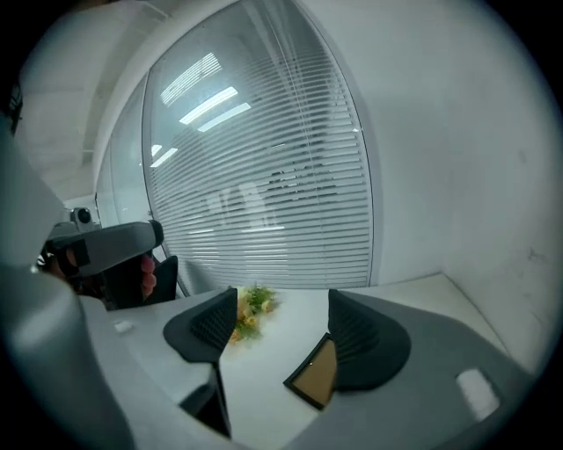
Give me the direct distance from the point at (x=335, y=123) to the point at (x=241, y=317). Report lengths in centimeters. The distance from the point at (x=335, y=123) to the point at (x=241, y=317) is 65.2 centimeters.
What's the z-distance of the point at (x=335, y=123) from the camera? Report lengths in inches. In this image, the depth of the point at (x=335, y=123) is roughly 13.3 inches.
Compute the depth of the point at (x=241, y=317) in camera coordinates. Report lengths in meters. The range from the camera to the point at (x=241, y=317) is 0.332 meters.
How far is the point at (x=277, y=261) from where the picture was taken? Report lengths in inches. The distance from the camera to the point at (x=277, y=261) is 19.7 inches.
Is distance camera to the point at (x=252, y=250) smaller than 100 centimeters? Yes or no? Yes.
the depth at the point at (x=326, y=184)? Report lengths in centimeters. Along the camera's viewing axis, the point at (x=326, y=184) is 39.5 centimeters out.
